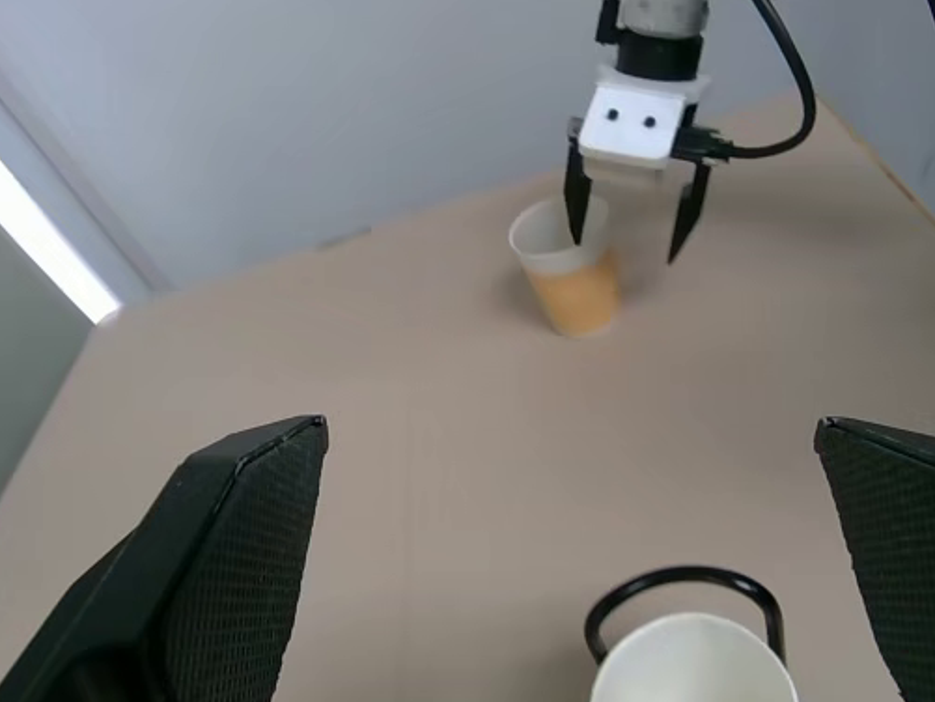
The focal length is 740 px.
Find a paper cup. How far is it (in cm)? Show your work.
Position in the image: (575, 282)
Edges: (554, 198), (575, 337)
Size in pixels = √((575 - 554)² + (337 - 198)²) = 141 px
Physical size ≈ 9.7 cm
Depth = focal length · physical size / size in pixels = 740 · 9.7 / 141 = 50.9 cm
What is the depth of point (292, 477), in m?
0.088
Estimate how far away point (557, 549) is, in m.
0.410
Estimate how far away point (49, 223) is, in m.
0.892
